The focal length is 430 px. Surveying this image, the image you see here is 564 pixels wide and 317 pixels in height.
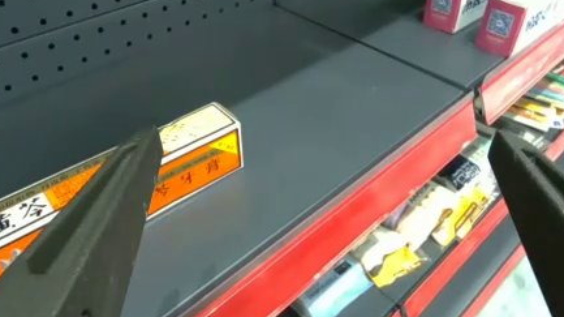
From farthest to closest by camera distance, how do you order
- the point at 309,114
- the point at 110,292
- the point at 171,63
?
the point at 171,63 > the point at 309,114 > the point at 110,292

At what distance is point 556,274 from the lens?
0.309 ft

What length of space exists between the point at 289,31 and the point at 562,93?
90.6cm

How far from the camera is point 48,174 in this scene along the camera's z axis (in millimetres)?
366

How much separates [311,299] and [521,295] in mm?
906

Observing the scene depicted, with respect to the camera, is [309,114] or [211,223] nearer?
[211,223]

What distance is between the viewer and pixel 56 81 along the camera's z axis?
18.09 inches

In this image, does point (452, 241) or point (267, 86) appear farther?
point (452, 241)

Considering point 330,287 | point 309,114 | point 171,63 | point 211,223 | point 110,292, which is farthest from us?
point 330,287

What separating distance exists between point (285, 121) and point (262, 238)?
133mm

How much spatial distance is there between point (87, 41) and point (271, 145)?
24.8 cm

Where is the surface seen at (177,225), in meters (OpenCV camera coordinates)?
(-0.075, 0.048, 0.311)

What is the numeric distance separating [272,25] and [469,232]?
54.5cm

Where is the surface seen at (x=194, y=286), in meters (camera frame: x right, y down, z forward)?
(-0.056, 0.081, 0.272)

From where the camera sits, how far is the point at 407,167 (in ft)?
1.192

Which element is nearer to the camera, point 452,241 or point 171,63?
point 171,63

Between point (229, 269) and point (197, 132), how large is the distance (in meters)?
0.100

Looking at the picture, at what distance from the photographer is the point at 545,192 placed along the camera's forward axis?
0.099 meters

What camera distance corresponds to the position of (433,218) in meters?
0.763

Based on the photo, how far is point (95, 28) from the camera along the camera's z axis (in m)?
0.465

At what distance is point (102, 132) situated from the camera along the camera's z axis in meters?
0.402

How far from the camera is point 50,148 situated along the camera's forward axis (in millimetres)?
391

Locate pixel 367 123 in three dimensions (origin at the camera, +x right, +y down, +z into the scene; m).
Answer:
(0.077, -0.031, 0.386)
